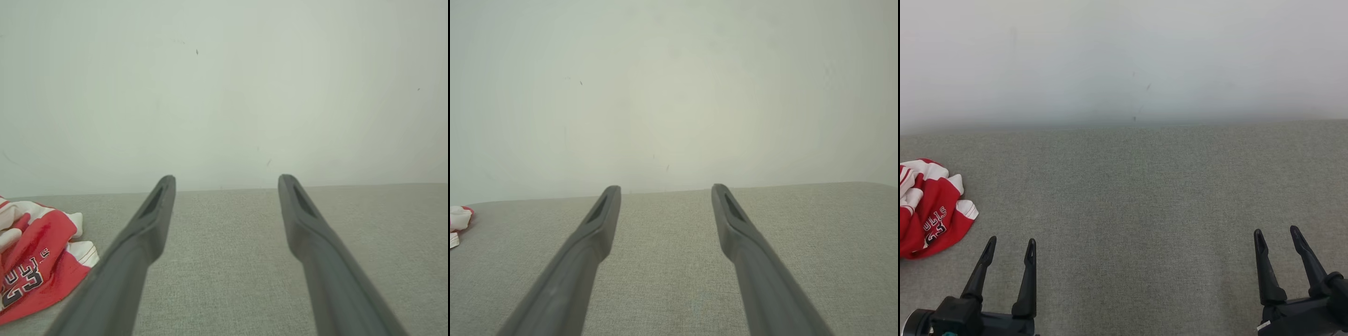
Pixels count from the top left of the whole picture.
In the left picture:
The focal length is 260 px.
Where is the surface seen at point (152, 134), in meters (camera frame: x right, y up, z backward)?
(-0.162, 0.076, -0.584)

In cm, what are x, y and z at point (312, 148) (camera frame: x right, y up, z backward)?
(23.1, 5.2, -66.2)

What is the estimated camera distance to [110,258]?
0.220 feet

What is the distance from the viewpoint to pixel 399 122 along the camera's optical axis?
2.216 ft

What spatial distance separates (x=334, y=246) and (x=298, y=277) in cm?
24.2

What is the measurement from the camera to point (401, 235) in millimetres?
370

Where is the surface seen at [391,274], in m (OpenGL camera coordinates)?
(0.202, -0.128, -0.297)

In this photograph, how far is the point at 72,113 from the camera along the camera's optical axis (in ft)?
1.77

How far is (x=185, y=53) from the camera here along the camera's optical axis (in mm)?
536

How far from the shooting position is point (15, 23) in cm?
46.5

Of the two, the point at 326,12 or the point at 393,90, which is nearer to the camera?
the point at 326,12

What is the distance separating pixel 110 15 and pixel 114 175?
1.092ft

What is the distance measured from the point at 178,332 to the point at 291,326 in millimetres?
106

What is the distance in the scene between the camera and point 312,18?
549 millimetres

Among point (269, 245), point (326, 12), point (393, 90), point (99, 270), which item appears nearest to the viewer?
point (99, 270)

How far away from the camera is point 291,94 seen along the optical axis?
0.60m

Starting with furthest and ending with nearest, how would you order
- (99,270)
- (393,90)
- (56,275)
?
(393,90) → (56,275) → (99,270)

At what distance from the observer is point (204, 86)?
1.859 ft

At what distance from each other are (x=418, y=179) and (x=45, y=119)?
1003 millimetres

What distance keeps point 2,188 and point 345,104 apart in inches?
32.88

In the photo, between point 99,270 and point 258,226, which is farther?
point 258,226

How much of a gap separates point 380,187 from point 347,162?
0.17m

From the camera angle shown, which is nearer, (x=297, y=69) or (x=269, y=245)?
(x=269, y=245)
